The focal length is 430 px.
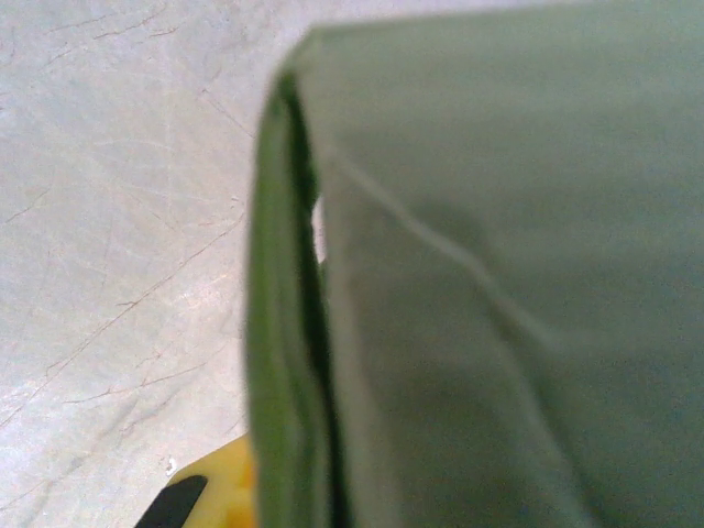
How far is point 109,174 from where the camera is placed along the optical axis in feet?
0.518

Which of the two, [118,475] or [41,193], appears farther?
[118,475]

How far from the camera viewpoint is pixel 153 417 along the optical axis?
0.200 metres

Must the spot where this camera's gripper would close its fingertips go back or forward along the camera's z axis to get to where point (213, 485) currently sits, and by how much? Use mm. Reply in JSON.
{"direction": "back", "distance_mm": 32}

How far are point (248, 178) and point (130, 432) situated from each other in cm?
12.7

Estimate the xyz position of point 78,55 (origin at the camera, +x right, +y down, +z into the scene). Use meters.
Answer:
(-0.088, -0.069, 0.141)

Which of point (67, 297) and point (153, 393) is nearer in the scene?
point (67, 297)

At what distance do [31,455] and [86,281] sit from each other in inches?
2.79

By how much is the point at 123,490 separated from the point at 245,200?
14.6cm

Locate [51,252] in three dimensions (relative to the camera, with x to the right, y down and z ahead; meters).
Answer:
(-0.104, -0.005, 0.150)

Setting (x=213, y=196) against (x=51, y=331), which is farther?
(x=213, y=196)

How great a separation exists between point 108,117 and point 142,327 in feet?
0.280

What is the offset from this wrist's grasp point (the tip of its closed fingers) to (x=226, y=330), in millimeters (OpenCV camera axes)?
(-61, -2, 125)

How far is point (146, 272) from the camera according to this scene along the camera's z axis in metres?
0.179

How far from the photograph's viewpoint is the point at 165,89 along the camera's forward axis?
6.48 inches

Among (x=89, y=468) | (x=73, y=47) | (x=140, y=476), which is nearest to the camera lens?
(x=73, y=47)

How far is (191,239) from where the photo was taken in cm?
19.0

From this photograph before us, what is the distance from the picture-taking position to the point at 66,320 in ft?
0.526

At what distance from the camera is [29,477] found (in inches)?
6.52

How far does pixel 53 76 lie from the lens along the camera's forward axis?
13.8 centimetres

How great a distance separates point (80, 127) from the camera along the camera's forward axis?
0.482 ft

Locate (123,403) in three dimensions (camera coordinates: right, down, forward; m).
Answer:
(-0.097, 0.060, 0.187)

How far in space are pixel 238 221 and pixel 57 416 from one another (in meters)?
0.108

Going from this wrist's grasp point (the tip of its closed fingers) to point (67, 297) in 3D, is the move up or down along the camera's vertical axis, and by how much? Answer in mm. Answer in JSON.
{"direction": "up", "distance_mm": 23}

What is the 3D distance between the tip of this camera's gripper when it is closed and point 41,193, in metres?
0.129

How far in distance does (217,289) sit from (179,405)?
59mm

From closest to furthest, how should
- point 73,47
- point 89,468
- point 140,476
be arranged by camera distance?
point 73,47, point 89,468, point 140,476
